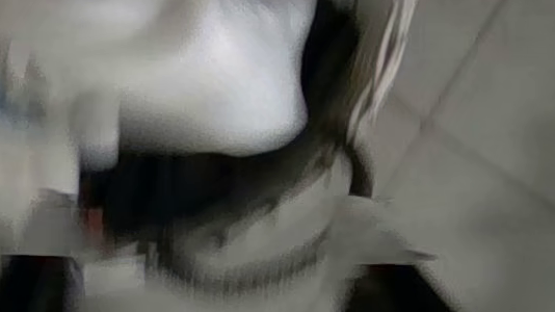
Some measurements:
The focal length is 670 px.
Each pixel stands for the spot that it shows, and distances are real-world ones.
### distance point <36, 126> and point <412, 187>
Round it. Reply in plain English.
In the real scene, point <36, 126> and point <412, 187> are separated by 23 inches, point to point.

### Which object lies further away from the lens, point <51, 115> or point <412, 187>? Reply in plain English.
In this photo, of point <51, 115> and point <412, 187>, the more distant one is point <412, 187>.

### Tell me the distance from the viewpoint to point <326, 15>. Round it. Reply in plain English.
From where the picture was taken, point <326, 15> is about 18 inches away.

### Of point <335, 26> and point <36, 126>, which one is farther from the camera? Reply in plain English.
Of point <36, 126> and point <335, 26>, the one with the larger depth is point <335, 26>.

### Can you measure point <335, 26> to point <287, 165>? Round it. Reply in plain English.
The estimated distance from point <287, 165> to point <335, 26> is 4 inches.

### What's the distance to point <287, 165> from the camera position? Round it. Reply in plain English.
The distance from the camera to point <287, 165> comes out to 17 inches.

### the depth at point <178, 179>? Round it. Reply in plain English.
The distance from the camera to point <178, 179> comes out to 16 inches.

